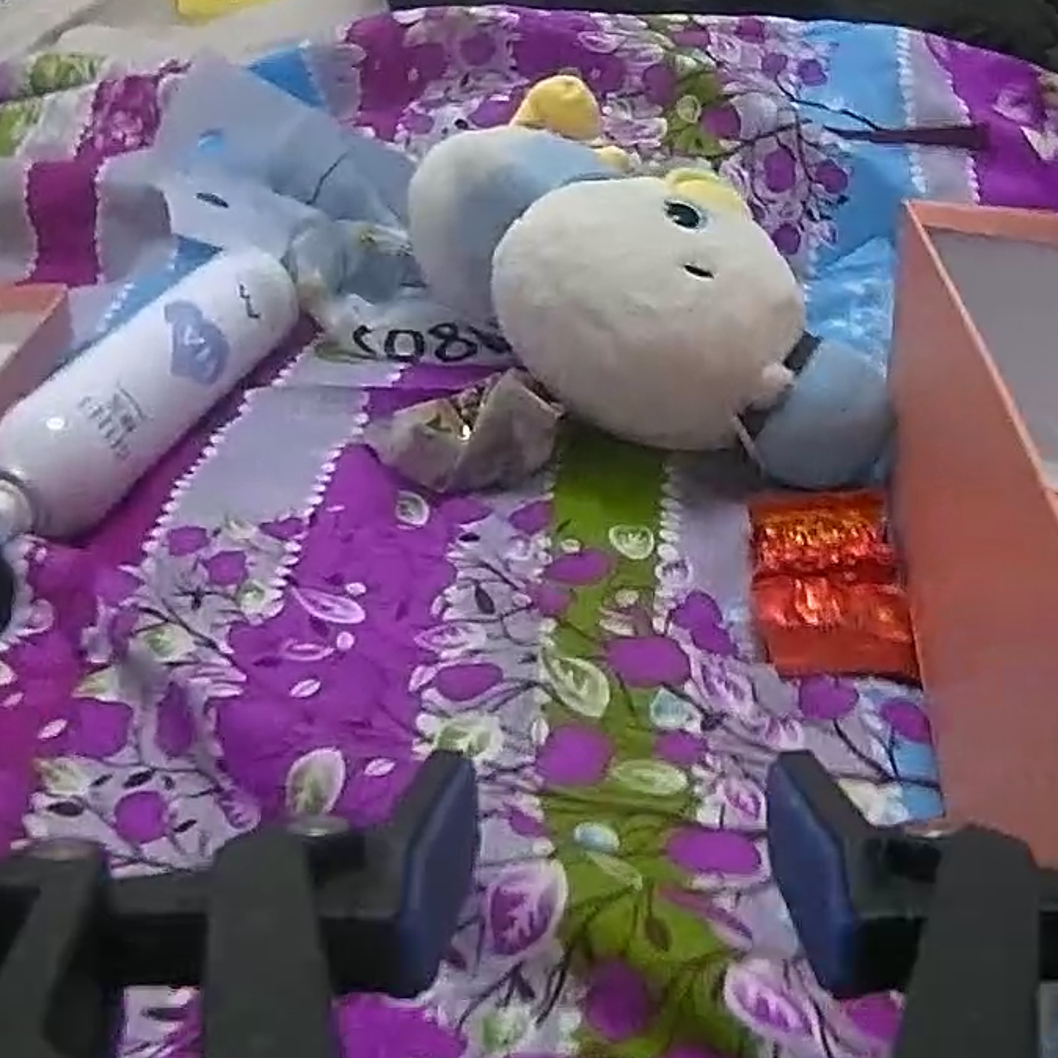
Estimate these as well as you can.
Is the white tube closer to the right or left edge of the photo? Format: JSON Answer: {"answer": "left"}
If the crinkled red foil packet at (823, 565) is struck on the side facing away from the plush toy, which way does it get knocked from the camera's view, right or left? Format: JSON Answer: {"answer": "left"}
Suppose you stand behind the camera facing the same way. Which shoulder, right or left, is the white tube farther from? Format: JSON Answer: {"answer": "right"}
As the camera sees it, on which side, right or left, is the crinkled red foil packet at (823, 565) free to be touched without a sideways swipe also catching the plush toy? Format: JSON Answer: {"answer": "right"}
